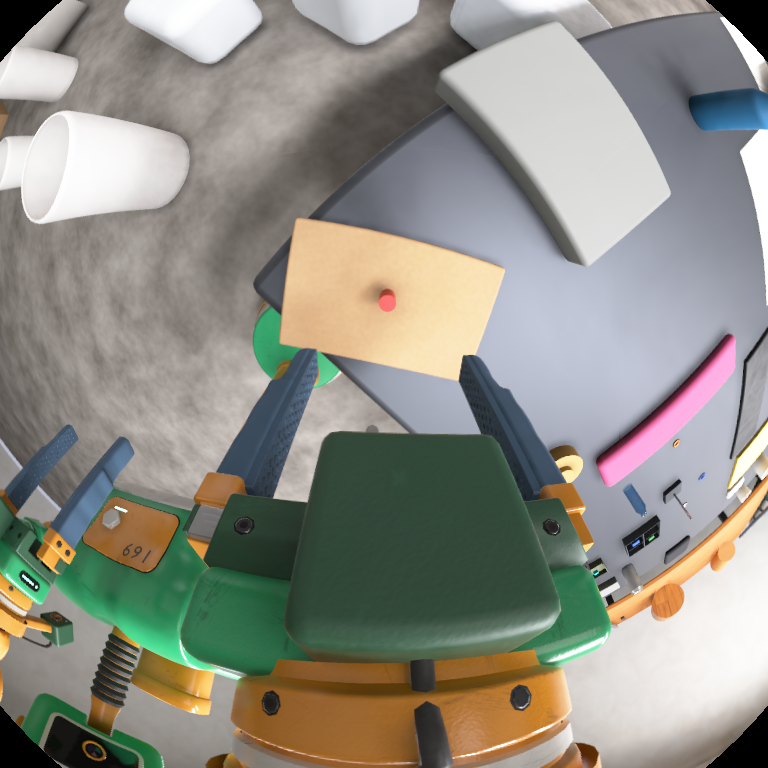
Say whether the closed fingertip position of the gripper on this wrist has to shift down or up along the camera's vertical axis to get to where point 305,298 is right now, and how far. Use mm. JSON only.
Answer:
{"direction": "up", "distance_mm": 77}

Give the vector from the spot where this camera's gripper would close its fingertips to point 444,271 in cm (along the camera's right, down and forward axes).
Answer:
(5.7, -10.1, 11.4)

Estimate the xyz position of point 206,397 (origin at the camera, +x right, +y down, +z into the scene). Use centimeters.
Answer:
(-92.0, 7.0, 138.0)

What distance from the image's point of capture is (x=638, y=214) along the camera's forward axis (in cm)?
20.4

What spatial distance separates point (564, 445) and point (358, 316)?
36.9cm

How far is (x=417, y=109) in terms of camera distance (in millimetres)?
772

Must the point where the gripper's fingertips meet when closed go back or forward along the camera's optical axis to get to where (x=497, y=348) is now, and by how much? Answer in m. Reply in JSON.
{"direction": "forward", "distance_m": 0.167}

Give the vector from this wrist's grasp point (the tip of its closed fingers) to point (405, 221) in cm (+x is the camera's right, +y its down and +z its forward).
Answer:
(1.8, -15.0, 10.0)

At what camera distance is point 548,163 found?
194 mm

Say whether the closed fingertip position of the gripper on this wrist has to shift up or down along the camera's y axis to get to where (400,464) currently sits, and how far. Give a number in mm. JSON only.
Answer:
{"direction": "down", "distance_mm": 23}

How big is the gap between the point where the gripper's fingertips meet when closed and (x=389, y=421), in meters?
1.283

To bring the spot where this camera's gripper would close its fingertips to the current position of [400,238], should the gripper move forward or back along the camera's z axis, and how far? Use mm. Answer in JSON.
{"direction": "forward", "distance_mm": 99}

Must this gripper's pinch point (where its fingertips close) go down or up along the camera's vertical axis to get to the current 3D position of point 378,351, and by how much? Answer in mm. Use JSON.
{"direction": "up", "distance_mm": 24}

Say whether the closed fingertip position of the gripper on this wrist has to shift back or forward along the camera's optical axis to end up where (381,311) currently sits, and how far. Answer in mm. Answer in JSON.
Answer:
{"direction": "forward", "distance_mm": 136}

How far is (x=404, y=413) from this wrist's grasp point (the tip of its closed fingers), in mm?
219

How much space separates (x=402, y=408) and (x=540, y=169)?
1.017ft

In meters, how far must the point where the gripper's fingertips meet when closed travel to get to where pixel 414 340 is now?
0.158

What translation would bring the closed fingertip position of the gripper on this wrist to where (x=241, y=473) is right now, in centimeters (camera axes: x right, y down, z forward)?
(-4.5, 3.7, -8.9)

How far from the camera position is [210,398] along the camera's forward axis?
138.2cm

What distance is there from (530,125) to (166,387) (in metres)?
1.783
